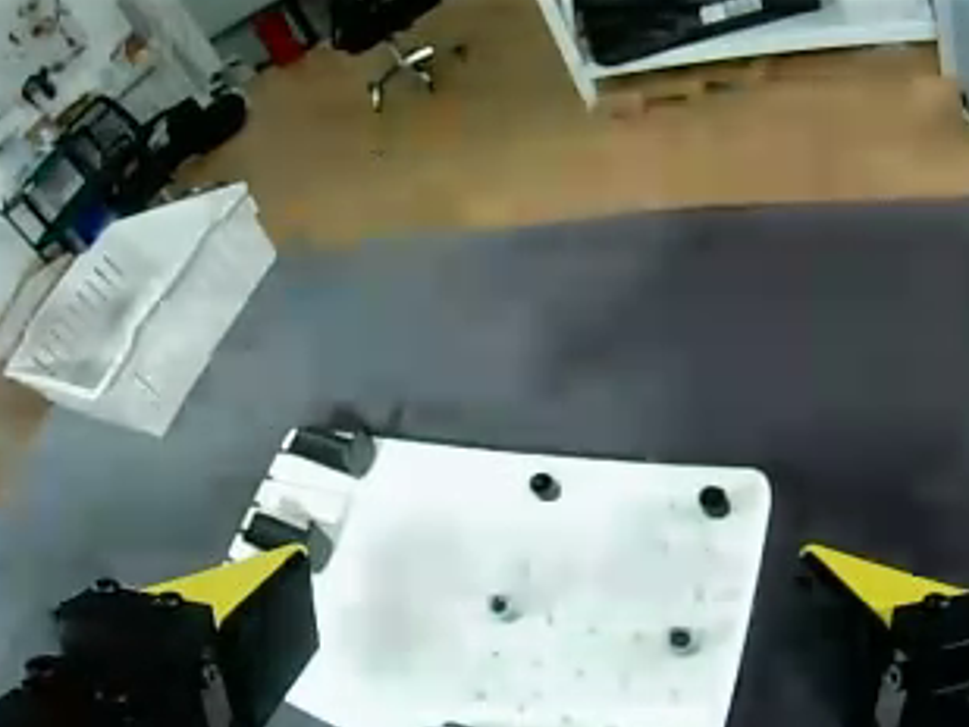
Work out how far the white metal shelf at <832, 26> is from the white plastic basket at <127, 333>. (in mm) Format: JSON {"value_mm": 1814}
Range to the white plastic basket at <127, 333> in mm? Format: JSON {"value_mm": 644}
